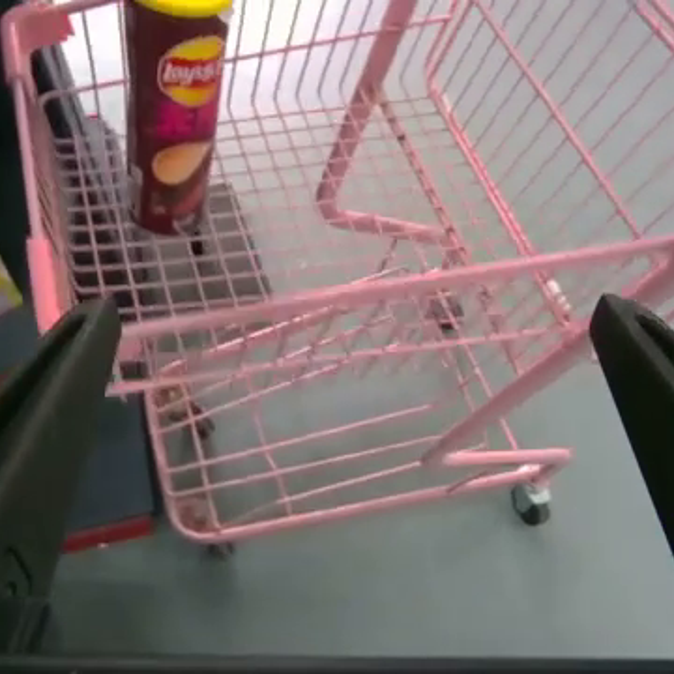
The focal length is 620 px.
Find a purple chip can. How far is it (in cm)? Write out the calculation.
Pixel: (173, 103)
Edges: (130, 117), (216, 117)
Size in the image = 216 - 130 = 86 px
Physical size ~ 5.8 cm
Distance = focal length * physical size / size in the image = 620 * 5.8 / 86 = 41.8 cm
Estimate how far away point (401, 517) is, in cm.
103.2
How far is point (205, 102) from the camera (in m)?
0.417
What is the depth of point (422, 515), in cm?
103.8
